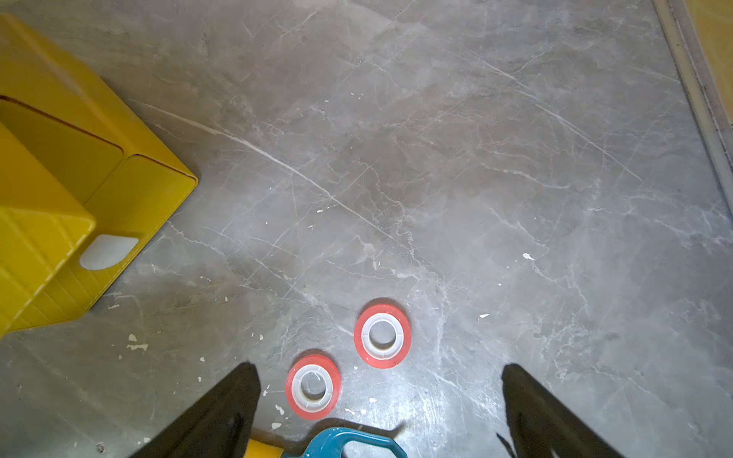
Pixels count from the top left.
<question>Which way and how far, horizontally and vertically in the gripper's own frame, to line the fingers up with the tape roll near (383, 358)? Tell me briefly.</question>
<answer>It's 0.7 centimeters to the right and 12.0 centimeters down.</answer>
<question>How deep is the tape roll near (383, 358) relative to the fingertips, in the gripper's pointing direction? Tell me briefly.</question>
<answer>Approx. 10.4 centimeters.</answer>
